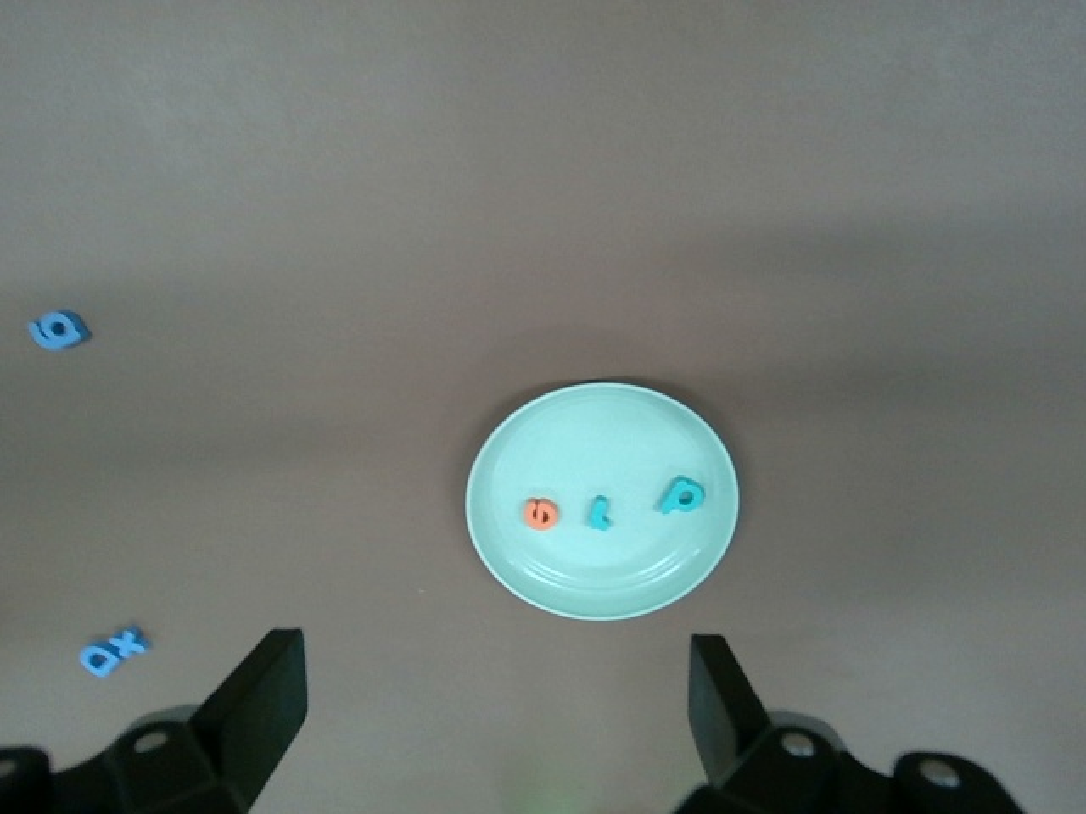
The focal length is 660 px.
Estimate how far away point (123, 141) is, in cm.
41.6
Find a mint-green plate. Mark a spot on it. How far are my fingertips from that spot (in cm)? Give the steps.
Where the fingertips would meet: at (503, 648), depth ≈ 16.4 cm
Mint-green plate: at (608, 440), depth ≈ 48.0 cm
Ahead = object depth − fingertip depth = 48.0 − 16.4 = 31.6 cm
Right of the fingertips ≈ 5.5 cm
Down from the fingertips ≈ -3.8 cm
Total distance = √(ahead² + right² + down²) = √(31.6² + 5.5² + (-3.8)²) = 32.3 cm
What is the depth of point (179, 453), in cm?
49.9
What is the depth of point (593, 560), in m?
0.52
